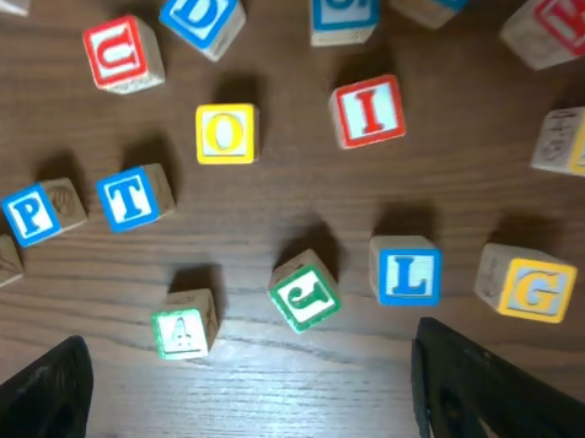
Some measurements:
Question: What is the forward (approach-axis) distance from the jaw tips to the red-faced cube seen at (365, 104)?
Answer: 12.5 cm.

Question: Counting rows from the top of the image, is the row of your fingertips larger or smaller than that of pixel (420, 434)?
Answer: Smaller.

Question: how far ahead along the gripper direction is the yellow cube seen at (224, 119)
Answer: 13.3 cm.

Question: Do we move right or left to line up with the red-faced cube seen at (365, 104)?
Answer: Right.

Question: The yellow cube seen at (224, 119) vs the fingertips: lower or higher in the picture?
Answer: Higher.

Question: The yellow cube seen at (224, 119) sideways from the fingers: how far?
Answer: Left: 0.9 cm.

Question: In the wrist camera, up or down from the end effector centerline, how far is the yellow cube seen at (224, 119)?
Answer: Up: 3.1 cm.

